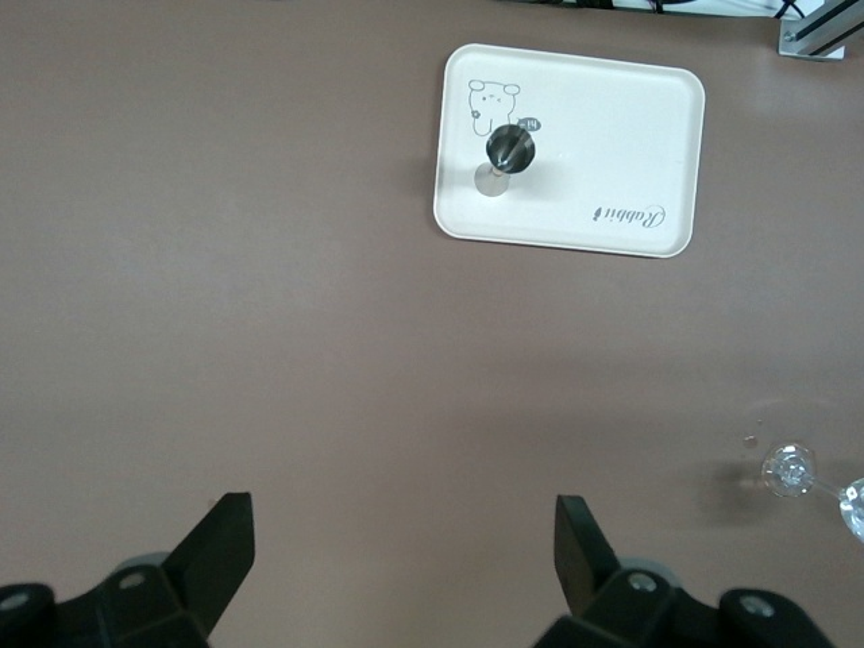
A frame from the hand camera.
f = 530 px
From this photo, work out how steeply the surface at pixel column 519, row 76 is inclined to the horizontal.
About 1°
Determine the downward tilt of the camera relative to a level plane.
About 86°
